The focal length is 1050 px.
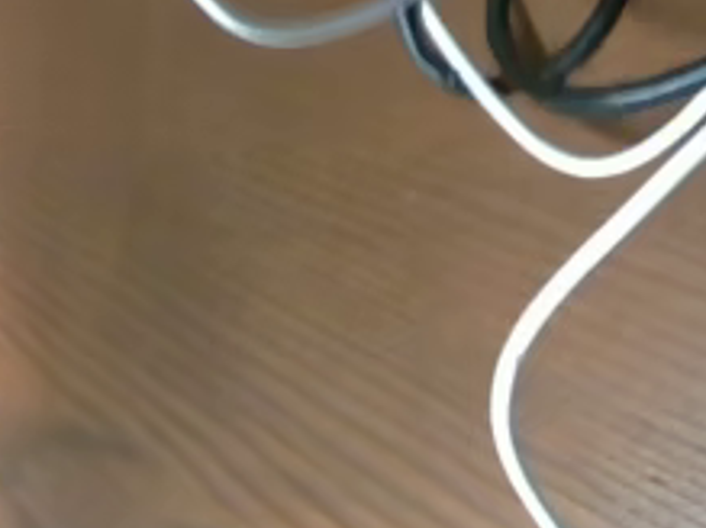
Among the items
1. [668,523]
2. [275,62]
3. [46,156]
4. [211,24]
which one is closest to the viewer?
[668,523]

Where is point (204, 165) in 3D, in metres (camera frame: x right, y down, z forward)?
(-0.038, -0.027, 0.308)

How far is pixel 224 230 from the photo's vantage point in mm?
301

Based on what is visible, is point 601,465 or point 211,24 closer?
point 601,465

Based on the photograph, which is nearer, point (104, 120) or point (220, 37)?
point (220, 37)

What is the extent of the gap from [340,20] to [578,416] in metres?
0.12

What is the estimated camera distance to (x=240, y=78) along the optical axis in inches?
11.66

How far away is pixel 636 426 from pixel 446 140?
0.08 m

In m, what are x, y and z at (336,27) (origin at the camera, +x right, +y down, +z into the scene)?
(-0.002, -0.058, 0.268)

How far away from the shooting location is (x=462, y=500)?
9.26 inches

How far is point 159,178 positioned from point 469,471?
13.9 centimetres

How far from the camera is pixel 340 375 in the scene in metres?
0.27

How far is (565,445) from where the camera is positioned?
8.40 inches

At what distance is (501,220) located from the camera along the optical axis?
22.7cm

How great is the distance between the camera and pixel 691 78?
174 mm

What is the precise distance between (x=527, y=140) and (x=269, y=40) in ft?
0.30

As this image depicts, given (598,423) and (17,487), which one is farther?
(17,487)

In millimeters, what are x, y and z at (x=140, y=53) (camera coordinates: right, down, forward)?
(-59, -61, 332)

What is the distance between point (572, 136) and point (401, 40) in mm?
56

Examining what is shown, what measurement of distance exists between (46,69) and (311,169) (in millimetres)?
136

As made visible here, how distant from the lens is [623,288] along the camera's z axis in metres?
0.20

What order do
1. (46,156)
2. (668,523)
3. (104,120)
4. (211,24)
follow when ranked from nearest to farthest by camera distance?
(668,523)
(211,24)
(104,120)
(46,156)

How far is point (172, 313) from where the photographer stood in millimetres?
319
